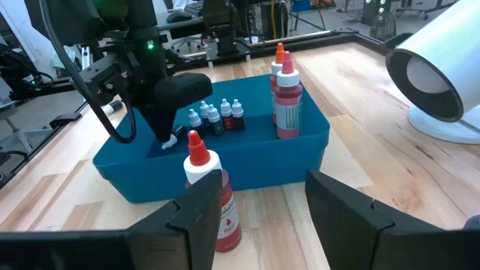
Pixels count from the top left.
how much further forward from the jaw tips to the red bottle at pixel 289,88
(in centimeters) The forward offset of the red bottle at pixel 289,88 from the gripper's fingertips along the tool axis is 20.6 centimeters.
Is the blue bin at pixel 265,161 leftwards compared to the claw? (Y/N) N
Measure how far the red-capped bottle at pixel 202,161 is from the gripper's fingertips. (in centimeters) Measured at the fingertips, my distance to the red-capped bottle at pixel 202,161 is 7.7 centimeters.
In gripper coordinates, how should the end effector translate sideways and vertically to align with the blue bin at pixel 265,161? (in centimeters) The in-plane displacement from the gripper axis to the blue bin at pixel 265,161 amounts to 1.5 centimeters right and 5.8 centimeters down.
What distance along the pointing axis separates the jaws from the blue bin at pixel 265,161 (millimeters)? The axial distance from the jaws to the blue bin at pixel 265,161 is 132 millimeters.
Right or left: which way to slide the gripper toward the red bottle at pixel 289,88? To reach the red bottle at pixel 289,88, the hand has to go right.
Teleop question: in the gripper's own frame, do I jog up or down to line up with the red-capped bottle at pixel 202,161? In gripper coordinates, the vertical direction toward the red-capped bottle at pixel 202,161 is down.
